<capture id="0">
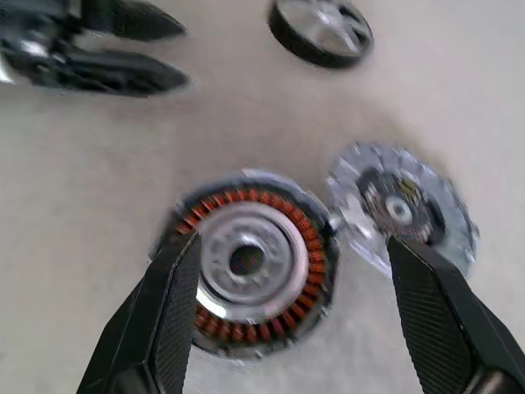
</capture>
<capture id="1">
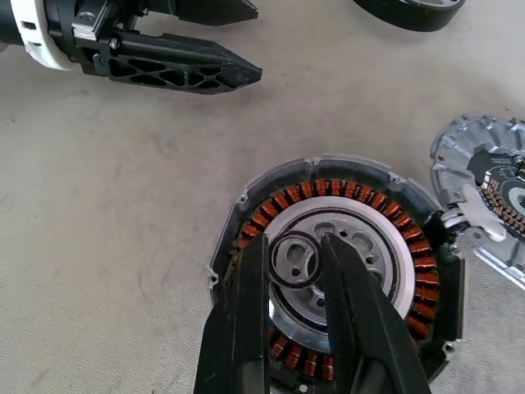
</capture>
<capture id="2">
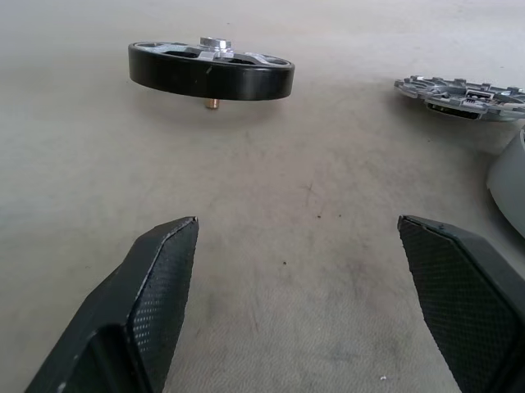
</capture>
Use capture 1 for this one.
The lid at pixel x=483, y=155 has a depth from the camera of 5.7 inches.
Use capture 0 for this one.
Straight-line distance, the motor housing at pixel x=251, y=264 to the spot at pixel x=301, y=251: 1.0 inches.
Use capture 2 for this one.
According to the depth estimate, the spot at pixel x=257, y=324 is 3.6 inches from the camera.
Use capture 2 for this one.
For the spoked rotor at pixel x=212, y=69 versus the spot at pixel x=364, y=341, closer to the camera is the spot at pixel x=364, y=341.
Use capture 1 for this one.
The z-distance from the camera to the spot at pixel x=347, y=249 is 3.4 inches.
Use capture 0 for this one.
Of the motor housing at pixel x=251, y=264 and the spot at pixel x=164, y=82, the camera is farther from the spot at pixel x=164, y=82.
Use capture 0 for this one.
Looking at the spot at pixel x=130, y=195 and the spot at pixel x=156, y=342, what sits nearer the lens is the spot at pixel x=156, y=342.
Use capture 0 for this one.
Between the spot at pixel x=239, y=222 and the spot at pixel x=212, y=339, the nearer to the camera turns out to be the spot at pixel x=212, y=339.
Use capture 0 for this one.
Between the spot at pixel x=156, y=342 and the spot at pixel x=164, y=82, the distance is 7.2 inches.
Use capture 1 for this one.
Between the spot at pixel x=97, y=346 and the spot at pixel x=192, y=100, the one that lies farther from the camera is the spot at pixel x=192, y=100.
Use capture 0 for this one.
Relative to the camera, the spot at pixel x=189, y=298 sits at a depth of 3.4 inches.
